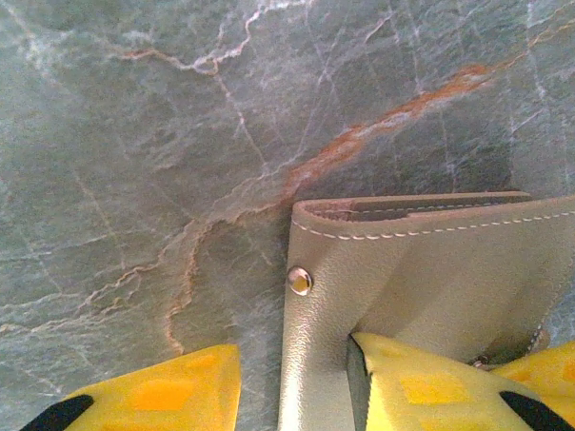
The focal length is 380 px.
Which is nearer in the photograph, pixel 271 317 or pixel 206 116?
pixel 206 116

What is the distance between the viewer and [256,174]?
3.10 inches

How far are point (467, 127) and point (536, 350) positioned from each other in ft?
0.258

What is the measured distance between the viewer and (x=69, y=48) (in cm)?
5.9

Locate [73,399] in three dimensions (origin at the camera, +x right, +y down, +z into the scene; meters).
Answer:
(-0.037, 0.032, 0.065)

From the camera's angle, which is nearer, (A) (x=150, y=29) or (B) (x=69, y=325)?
(A) (x=150, y=29)

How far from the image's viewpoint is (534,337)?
11.4 centimetres

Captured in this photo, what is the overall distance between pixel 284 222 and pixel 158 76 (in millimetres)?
40

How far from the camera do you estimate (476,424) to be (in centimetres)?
5.8

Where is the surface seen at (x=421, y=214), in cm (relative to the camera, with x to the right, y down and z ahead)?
(2.8, 0.0, 7.9)

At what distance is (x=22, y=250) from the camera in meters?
0.071

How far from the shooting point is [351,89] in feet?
0.251

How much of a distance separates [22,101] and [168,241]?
3.6 cm

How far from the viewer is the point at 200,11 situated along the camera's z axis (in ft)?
0.204

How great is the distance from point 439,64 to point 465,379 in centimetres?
6.3

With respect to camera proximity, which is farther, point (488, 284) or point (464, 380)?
point (488, 284)

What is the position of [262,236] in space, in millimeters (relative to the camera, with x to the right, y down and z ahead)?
(-6, 5, 86)

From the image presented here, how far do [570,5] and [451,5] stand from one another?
0.032m

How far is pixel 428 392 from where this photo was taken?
2.79 inches

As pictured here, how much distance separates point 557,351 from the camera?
98 millimetres

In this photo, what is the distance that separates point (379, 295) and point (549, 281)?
0.053m
